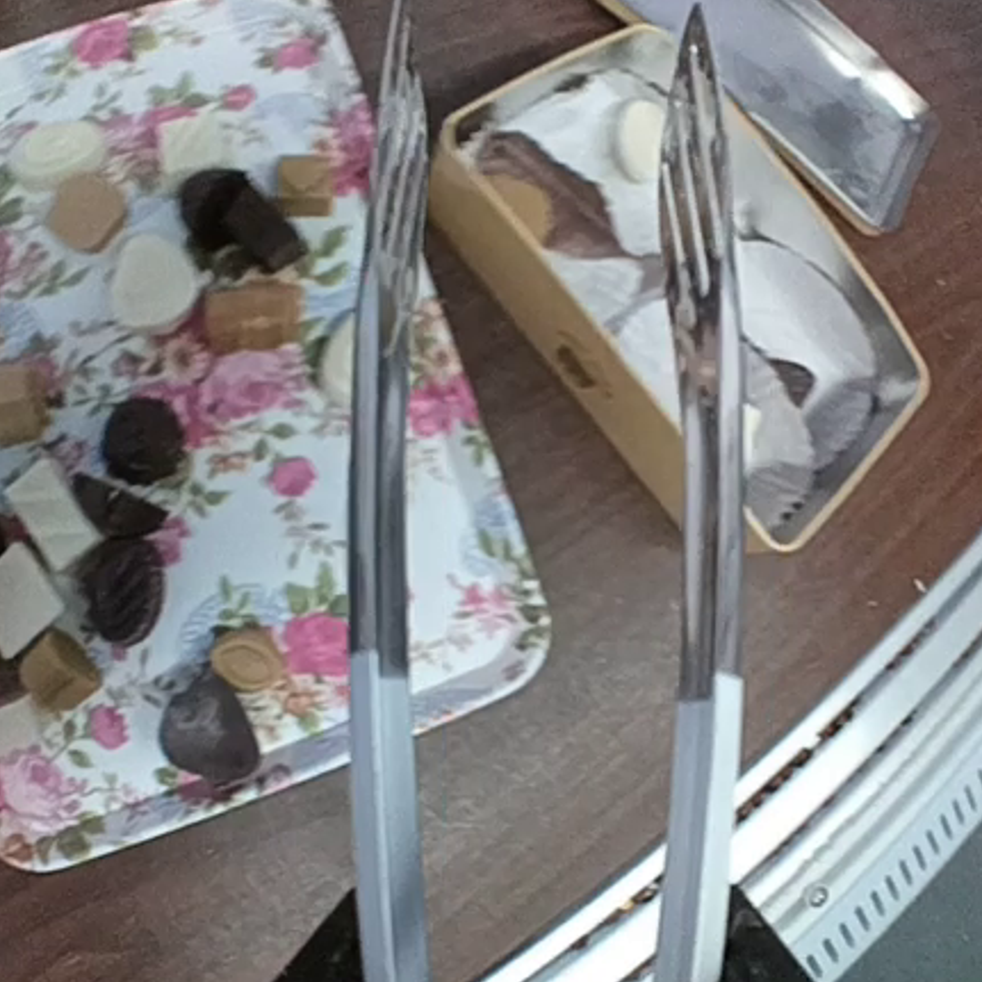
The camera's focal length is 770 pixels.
- Which side border of the image, left or right, has more space between it and the flowered tray near (62, 789)?
- right
- Is the flowered tray near (62, 789)'s pixel x-coordinate less than half the image width?
- yes
